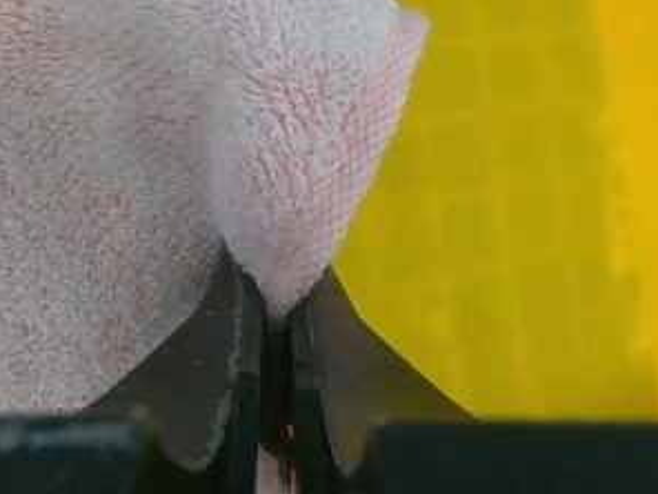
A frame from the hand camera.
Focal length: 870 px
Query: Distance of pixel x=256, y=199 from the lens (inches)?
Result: 5.1 inches
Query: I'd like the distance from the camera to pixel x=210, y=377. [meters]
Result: 0.089 meters
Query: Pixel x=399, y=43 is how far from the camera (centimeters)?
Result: 13.3 centimeters
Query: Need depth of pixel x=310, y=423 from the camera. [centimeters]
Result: 7.8 centimeters
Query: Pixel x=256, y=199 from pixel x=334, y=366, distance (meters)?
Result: 0.043 meters
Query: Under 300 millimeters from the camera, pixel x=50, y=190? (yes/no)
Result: yes
